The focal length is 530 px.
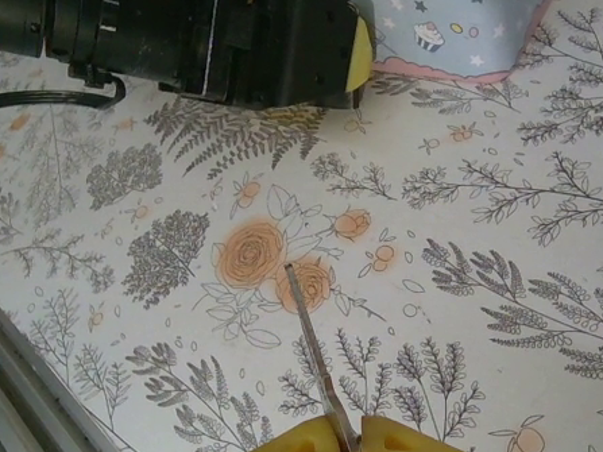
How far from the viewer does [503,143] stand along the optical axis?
0.799 feet

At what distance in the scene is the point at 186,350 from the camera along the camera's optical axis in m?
0.264

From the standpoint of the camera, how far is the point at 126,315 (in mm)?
298

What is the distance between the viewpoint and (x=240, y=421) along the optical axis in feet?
0.753

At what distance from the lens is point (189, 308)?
27.9cm

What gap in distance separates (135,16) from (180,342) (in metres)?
0.151

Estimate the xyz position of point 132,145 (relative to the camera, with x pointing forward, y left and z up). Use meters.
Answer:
(0.386, 0.119, 0.057)

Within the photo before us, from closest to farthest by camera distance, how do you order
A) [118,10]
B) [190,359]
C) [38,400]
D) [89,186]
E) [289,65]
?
[118,10]
[289,65]
[190,359]
[38,400]
[89,186]

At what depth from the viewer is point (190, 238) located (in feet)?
1.007

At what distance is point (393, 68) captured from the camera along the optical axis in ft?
0.970

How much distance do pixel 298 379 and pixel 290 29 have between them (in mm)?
154

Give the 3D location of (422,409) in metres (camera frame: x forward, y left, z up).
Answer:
(0.196, -0.047, -0.070)

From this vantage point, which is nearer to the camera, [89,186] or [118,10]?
[118,10]

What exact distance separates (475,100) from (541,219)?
8.0cm

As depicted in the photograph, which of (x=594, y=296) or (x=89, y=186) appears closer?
(x=594, y=296)

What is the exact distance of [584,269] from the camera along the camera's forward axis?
196 mm

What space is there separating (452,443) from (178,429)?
126mm
